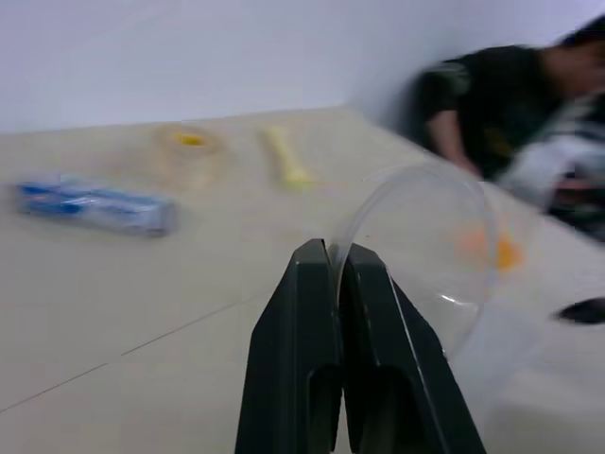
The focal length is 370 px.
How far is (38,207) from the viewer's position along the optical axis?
354mm

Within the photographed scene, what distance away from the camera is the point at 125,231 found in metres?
0.368

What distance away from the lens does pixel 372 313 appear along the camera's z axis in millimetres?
66

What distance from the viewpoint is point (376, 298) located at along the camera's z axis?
6.9 cm

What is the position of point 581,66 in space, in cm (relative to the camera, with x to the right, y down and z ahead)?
(68.9, -39.2, 88.9)

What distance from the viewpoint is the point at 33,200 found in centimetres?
35.5

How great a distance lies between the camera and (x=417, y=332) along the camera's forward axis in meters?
0.064

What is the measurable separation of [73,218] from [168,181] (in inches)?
4.97

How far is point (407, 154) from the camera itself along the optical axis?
78.5 cm

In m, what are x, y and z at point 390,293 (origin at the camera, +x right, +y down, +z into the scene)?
(0.017, 0.013, 0.070)

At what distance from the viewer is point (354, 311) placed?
0.068 metres

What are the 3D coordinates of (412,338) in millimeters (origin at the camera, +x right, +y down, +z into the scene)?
(19, 19, 63)

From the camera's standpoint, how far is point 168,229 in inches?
15.31
